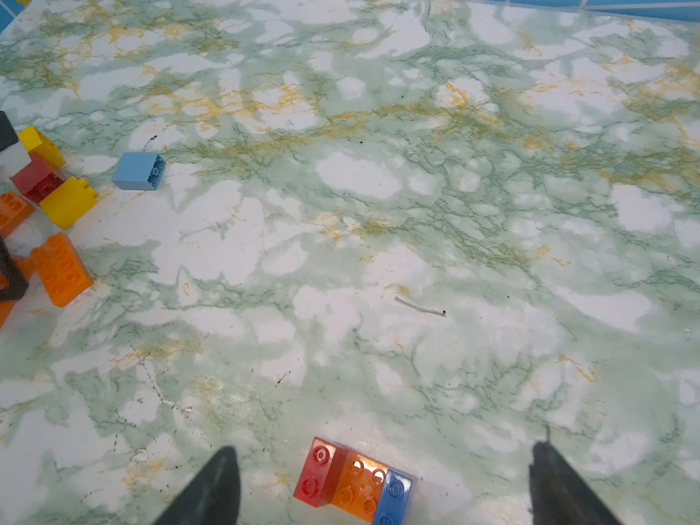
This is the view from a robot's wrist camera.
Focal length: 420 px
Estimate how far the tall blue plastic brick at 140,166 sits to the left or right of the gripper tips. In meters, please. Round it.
left: 0.23 m

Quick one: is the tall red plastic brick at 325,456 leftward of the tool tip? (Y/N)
Y

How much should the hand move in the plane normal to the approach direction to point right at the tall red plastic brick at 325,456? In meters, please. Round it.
left: 0.04 m, down: 0.15 m

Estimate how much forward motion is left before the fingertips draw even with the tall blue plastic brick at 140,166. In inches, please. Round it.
around 13 in

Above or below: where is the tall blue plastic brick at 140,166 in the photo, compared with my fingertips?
above

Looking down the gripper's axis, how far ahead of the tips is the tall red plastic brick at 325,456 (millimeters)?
around 117 mm

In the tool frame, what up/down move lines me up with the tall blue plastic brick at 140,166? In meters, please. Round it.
down: 0.05 m

